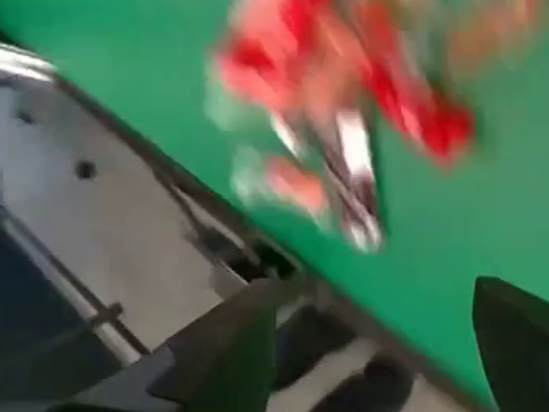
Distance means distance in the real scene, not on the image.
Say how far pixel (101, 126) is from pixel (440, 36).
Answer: 33.0 centimetres
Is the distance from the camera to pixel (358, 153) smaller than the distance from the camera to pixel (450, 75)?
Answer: no
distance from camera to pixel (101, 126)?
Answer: 47.9 centimetres
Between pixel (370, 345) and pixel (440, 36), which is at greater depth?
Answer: pixel (370, 345)
